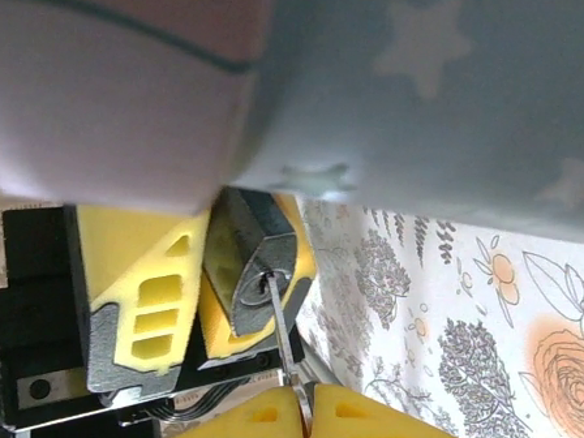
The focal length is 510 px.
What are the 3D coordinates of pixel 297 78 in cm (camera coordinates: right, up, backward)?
(0.0, 1.2, -4.3)

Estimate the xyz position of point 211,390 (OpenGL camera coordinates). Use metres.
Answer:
(-0.029, -0.061, -0.181)

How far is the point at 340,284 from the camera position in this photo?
1.159 feet

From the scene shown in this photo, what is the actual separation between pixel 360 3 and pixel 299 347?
0.158 metres

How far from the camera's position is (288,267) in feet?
0.378

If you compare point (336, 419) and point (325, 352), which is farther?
point (325, 352)

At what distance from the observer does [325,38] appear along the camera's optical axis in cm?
4.1

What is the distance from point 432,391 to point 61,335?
17.2 centimetres

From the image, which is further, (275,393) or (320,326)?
(320,326)

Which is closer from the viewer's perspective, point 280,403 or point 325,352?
point 280,403

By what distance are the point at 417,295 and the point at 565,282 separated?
98mm

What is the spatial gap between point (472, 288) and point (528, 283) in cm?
3.4

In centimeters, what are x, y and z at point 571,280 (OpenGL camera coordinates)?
(7.8, -1.7, -14.0)

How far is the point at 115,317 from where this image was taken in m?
0.119

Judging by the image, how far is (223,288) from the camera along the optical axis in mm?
118

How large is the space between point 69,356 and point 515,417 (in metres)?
0.155

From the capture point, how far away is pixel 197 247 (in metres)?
0.113

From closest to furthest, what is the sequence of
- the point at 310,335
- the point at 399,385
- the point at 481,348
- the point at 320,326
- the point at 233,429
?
the point at 233,429
the point at 481,348
the point at 399,385
the point at 320,326
the point at 310,335

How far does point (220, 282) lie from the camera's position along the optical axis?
118 millimetres

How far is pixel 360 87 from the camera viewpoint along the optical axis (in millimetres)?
44

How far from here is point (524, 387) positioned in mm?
173

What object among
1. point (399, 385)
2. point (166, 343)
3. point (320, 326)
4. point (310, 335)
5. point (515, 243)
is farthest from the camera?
point (310, 335)
